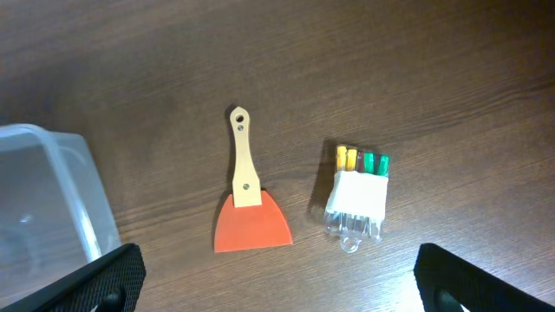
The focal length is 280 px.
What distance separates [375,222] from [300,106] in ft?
0.581

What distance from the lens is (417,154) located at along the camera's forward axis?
1.218 feet

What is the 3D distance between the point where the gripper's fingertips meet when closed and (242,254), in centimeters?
27.9

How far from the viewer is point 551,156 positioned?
366 millimetres

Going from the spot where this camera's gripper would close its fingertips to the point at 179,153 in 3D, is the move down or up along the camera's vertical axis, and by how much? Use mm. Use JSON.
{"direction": "up", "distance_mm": 37}

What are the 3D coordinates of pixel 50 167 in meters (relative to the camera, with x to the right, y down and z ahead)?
(-0.306, 0.017, 0.381)

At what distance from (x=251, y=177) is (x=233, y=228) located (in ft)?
0.221

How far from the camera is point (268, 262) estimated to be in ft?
1.158

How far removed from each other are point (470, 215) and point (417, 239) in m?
0.076

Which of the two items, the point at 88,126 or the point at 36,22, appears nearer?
the point at 88,126

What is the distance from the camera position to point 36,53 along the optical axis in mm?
412

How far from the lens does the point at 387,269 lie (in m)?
0.348

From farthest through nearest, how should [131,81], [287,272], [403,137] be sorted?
[131,81] → [403,137] → [287,272]

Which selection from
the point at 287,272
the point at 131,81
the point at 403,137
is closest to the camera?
the point at 287,272

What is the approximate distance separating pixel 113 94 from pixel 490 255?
0.544 meters

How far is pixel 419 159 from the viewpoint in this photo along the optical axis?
370 mm

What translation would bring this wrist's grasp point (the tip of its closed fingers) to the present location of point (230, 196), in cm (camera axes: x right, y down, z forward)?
(-5.6, 1.7, 26.0)

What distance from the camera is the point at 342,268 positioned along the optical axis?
1.147 ft

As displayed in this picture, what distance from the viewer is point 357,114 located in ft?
1.256

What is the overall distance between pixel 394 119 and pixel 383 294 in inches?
8.84

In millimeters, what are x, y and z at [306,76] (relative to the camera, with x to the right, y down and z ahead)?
(44, -110, 394)

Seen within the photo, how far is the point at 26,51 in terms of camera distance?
412 millimetres

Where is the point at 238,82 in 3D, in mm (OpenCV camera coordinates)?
(-51, -102, 395)

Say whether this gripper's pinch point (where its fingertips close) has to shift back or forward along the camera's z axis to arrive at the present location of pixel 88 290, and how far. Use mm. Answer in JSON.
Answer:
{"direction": "back", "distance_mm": 24}

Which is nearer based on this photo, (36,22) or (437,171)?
(437,171)

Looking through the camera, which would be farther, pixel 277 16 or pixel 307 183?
pixel 277 16

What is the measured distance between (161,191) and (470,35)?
18.99 inches
